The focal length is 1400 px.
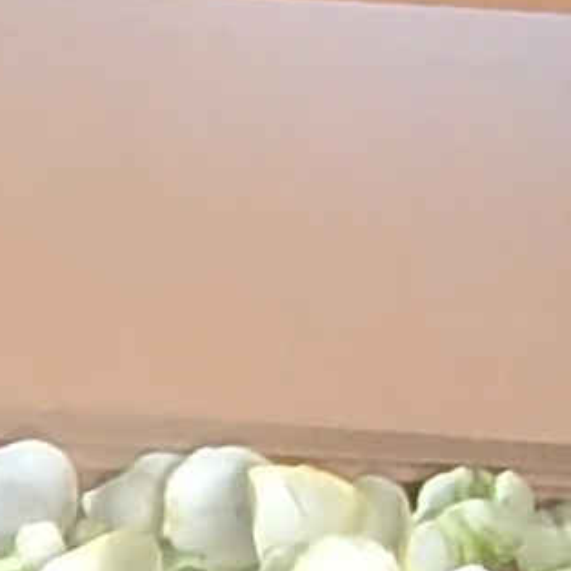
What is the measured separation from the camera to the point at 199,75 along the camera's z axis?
60.2 cm

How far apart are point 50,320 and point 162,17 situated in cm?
15.3

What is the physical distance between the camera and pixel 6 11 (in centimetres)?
62.5

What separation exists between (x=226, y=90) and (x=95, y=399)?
0.491ft

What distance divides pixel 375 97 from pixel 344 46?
0.03m

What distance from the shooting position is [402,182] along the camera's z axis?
56.6 cm

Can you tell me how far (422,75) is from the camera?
0.59 m

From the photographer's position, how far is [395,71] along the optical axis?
1.951 ft

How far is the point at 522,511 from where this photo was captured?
20.94 inches

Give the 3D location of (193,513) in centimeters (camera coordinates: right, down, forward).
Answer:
(-3.5, 8.8, 54.6)

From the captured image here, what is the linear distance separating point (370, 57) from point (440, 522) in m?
0.20

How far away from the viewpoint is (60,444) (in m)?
0.55

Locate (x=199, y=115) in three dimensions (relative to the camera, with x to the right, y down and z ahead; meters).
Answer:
(-0.036, -0.071, 0.592)

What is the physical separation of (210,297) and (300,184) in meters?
0.06

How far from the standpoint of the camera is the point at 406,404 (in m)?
0.52

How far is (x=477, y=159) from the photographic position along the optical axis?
0.57m

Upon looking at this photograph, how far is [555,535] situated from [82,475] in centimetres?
18.4

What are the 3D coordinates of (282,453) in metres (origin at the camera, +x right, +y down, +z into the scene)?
(-0.001, 0.065, 0.541)
